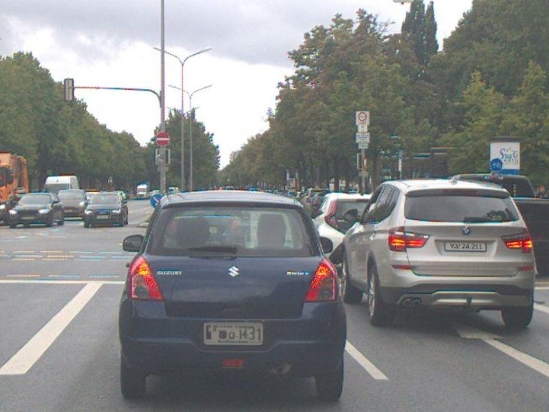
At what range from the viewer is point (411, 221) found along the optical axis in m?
13.7

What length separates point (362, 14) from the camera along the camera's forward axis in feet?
246

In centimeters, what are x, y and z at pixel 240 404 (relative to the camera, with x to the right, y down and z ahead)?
(-24, 135, 879)

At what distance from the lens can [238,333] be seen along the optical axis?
8548 millimetres

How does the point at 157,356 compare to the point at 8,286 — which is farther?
the point at 8,286

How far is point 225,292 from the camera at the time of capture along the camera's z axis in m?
8.50

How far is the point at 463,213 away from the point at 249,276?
18.3ft

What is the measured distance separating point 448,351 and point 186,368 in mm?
4792

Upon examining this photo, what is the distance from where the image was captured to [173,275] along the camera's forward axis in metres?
8.50

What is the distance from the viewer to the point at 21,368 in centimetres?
1053

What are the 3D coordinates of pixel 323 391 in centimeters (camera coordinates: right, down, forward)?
(36, 129, 901)

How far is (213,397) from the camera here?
28.5 feet

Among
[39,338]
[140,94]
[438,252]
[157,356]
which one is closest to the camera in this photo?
[157,356]

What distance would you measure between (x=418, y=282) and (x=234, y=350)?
17.5 ft

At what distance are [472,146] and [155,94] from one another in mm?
22002

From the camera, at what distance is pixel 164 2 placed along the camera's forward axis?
53337mm

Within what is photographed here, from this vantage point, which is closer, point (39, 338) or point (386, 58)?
point (39, 338)

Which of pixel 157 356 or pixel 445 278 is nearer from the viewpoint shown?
pixel 157 356

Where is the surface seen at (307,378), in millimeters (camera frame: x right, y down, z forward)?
(235, 1201, 9069)

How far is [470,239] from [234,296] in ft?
18.6

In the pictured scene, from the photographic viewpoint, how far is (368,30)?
76791mm

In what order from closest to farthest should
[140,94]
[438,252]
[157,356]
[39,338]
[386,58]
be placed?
[157,356] < [39,338] < [438,252] < [140,94] < [386,58]

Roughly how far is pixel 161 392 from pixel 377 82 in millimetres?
61870
